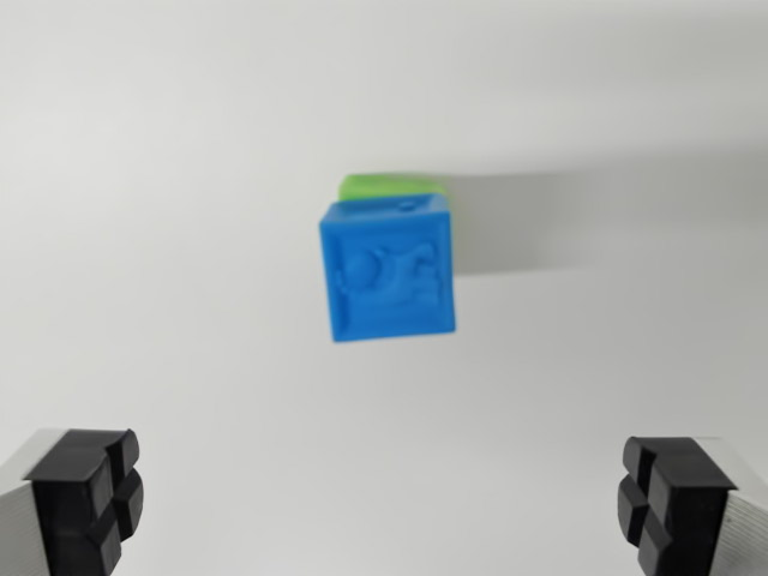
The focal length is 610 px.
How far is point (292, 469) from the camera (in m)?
0.396
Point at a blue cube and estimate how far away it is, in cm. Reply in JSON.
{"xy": [385, 245], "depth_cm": 25.2}
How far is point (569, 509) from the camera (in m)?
0.403
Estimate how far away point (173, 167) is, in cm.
34.0
